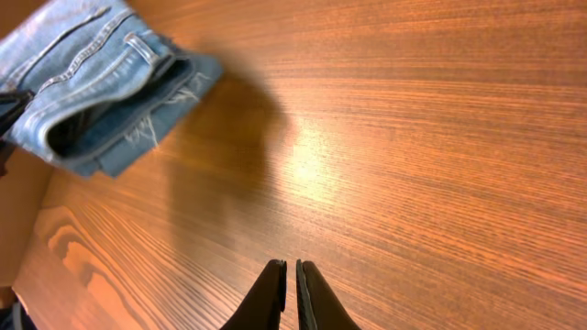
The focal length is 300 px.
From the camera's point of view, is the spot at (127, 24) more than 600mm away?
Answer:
no
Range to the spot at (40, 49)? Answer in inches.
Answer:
12.4in.
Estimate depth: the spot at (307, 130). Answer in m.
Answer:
0.349m from the camera.
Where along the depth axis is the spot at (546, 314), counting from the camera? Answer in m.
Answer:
Somewhere near 0.207m.
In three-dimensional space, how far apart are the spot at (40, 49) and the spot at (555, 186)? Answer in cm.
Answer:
Roughly 49.3cm in a straight line.
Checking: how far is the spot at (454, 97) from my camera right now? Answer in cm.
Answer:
About 27.0cm from the camera.
